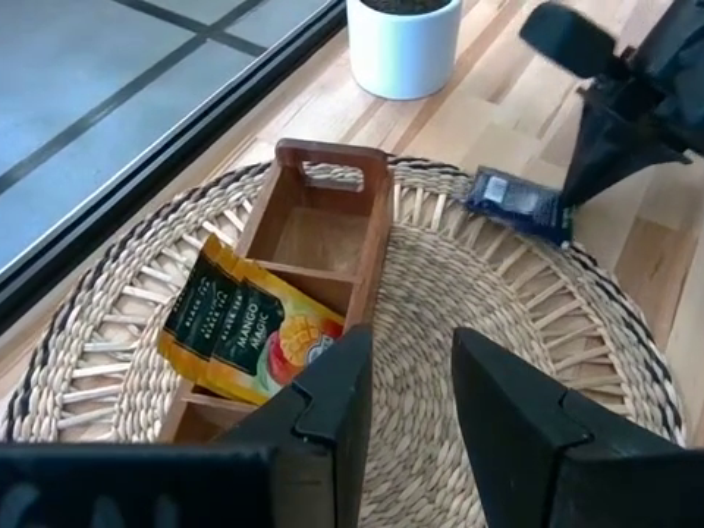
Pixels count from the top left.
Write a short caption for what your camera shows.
A wooden divided box holding a colourful sachet sits on a round woven mat, while another gripper reaches toward a dark blue packet.
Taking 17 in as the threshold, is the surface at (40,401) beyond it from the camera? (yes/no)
no
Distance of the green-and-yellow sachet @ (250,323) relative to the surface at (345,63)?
11.9 in
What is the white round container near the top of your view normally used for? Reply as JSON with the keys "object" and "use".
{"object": "plant pot", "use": "holding soil and growing a plant"}
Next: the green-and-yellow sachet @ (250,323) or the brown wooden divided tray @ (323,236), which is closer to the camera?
the green-and-yellow sachet
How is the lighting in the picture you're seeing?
The scene is evenly lit by what looks like soft daylight, bright enough to see things clearly.
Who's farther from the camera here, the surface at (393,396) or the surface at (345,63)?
the surface at (345,63)
